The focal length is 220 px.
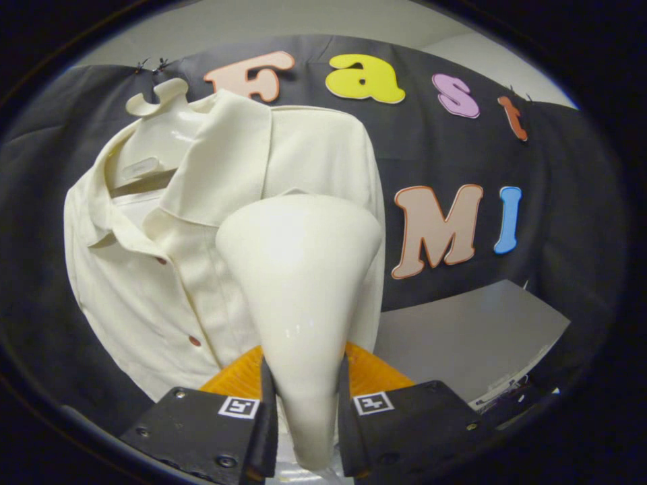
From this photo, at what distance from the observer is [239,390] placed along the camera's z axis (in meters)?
0.07

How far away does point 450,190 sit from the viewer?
0.58m

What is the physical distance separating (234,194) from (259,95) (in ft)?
1.71

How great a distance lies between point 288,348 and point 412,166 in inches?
24.23

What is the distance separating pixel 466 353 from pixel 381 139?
2.114ft

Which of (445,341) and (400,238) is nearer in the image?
(445,341)

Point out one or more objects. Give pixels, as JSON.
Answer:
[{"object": "pale hanger", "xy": [170, 124]}, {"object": "dark booth wall", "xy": [546, 202]}, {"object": "shirt", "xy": [155, 269]}, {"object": "garment steamer", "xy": [300, 296]}]

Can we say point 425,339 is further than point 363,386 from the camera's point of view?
Yes

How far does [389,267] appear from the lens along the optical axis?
2.082 ft

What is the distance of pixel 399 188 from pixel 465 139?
0.36 meters

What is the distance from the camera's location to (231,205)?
0.17m

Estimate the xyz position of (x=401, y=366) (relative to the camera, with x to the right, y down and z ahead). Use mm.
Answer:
(157, 275, 336)

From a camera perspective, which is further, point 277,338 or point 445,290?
point 445,290

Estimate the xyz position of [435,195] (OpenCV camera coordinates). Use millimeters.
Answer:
(335, -161, 575)

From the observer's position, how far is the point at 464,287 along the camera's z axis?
2.288ft

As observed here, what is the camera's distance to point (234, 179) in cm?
16.8

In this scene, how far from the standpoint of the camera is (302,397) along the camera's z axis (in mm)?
82

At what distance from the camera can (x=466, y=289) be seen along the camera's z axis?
2.309 ft
